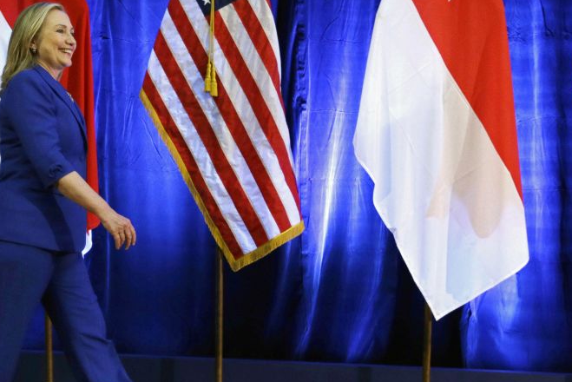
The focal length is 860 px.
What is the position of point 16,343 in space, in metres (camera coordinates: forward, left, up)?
(2.73, 0.86, -0.48)

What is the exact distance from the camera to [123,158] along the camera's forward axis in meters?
4.24

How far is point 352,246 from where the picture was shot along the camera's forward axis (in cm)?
413

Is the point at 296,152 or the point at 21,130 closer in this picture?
the point at 21,130

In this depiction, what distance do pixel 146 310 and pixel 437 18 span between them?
6.52ft

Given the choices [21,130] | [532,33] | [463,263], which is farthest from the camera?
[532,33]

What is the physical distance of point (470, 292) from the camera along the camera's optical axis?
11.1 feet

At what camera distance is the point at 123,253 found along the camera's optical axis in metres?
4.24

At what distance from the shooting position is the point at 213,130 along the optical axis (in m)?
3.48

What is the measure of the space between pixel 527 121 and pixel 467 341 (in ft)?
3.45

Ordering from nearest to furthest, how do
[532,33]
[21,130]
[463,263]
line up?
[21,130]
[463,263]
[532,33]

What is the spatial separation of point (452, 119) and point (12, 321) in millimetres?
1811

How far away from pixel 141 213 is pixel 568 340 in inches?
82.5

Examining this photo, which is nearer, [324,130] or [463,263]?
[463,263]

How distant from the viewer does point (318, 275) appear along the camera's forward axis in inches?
162

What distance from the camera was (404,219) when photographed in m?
3.43

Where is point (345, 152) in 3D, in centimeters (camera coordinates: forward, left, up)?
(414, -29, 19)

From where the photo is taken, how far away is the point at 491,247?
11.1ft

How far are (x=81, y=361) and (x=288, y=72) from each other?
1884 mm

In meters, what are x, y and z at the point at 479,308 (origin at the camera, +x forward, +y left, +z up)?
(4.04, -0.89, -0.54)

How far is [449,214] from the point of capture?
3410 mm

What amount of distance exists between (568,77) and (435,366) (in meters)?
1.46

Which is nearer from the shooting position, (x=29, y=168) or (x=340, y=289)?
(x=29, y=168)
